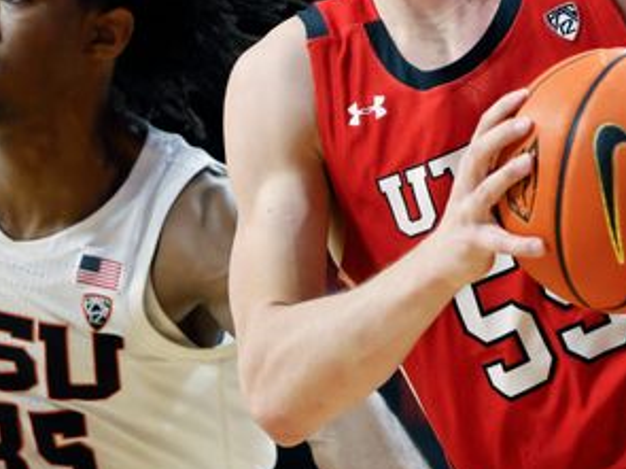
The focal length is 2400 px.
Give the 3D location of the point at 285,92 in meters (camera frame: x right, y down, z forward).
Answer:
(-0.04, -0.22, 3.70)

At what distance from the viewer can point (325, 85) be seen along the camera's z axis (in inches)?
145

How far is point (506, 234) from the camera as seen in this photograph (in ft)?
9.98

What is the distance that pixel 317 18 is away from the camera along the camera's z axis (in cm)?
378

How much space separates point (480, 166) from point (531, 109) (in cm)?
11

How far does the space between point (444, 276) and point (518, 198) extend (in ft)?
0.46

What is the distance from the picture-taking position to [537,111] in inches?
123

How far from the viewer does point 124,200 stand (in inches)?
175

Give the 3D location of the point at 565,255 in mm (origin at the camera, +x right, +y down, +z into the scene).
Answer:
(325, 27, 3102)

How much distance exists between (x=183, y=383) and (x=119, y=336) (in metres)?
0.15

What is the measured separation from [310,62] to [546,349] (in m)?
0.58

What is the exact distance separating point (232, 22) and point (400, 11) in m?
1.15

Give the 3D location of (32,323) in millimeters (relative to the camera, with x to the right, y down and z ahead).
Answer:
(-505, 161, 4326)

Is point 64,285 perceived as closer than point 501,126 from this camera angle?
No

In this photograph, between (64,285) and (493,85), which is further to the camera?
(64,285)

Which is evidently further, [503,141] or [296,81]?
[296,81]

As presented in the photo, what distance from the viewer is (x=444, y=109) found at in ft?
11.9

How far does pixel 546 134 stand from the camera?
3.08 meters

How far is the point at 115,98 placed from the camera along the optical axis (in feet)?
15.2

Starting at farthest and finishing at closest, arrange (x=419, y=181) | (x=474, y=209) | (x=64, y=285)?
(x=64, y=285) → (x=419, y=181) → (x=474, y=209)

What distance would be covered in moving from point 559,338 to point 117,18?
4.66ft

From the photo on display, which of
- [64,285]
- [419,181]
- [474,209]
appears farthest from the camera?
[64,285]

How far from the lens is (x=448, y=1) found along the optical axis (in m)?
3.71
